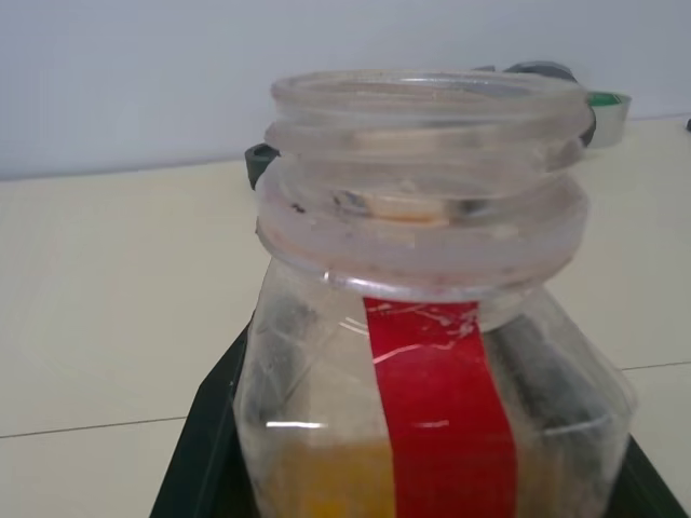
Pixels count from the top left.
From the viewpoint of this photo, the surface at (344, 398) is 9 centimetres away.
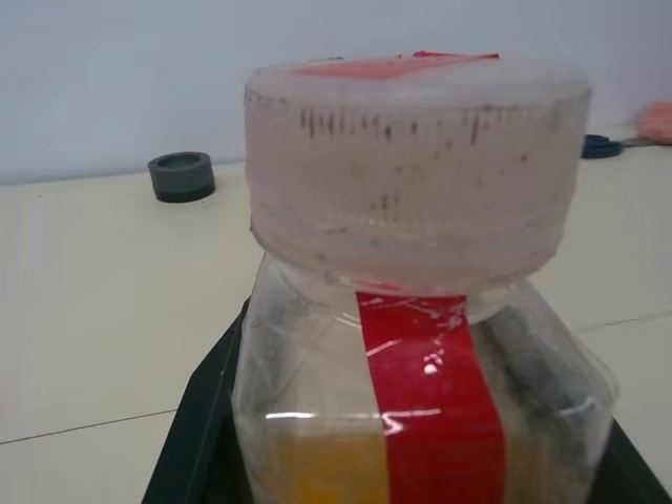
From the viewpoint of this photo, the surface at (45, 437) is 17 centimetres away.
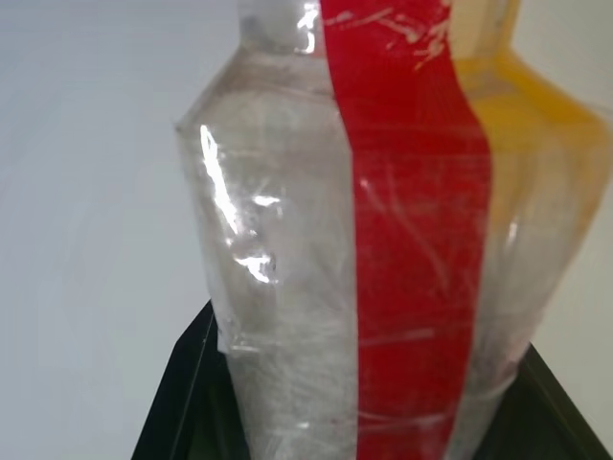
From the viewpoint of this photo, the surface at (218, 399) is 7 centimetres away.
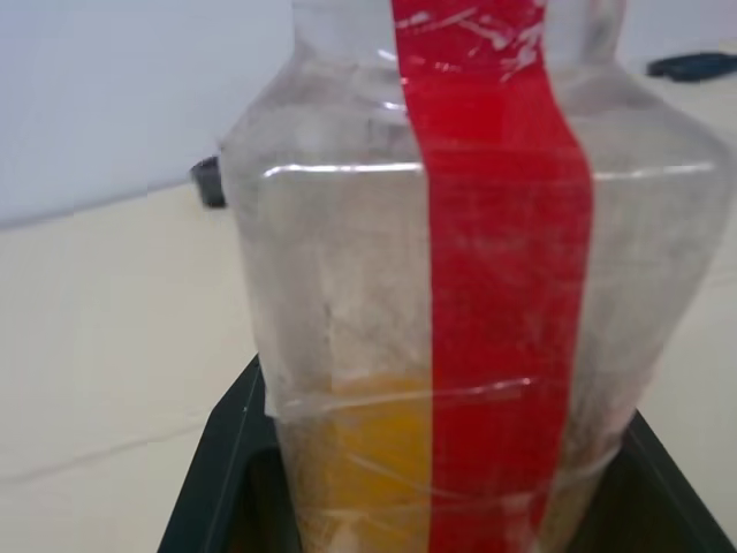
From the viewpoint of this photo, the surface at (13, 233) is 43 centimetres away.
